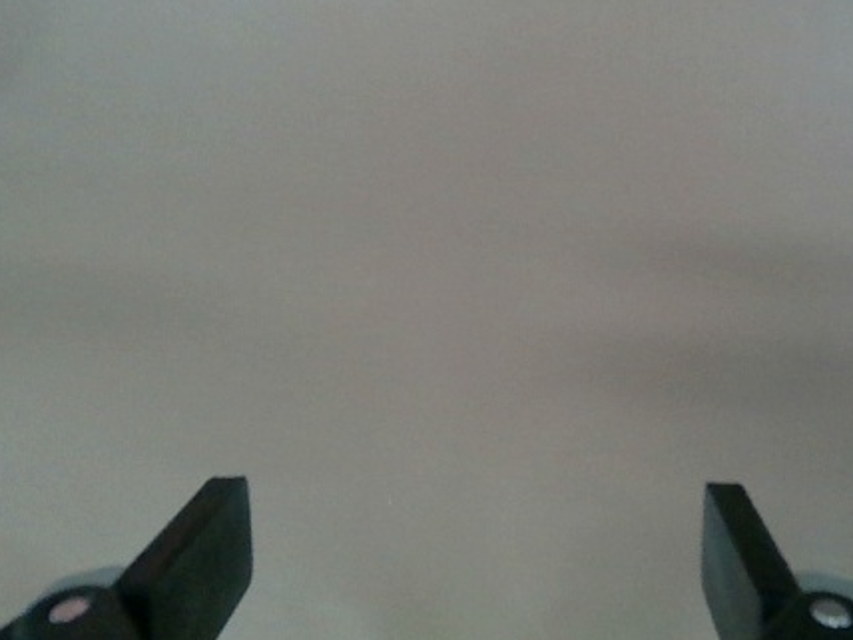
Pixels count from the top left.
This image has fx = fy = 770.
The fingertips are 403 mm off the table.
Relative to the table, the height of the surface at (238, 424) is 0 mm.
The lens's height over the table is 549 mm.
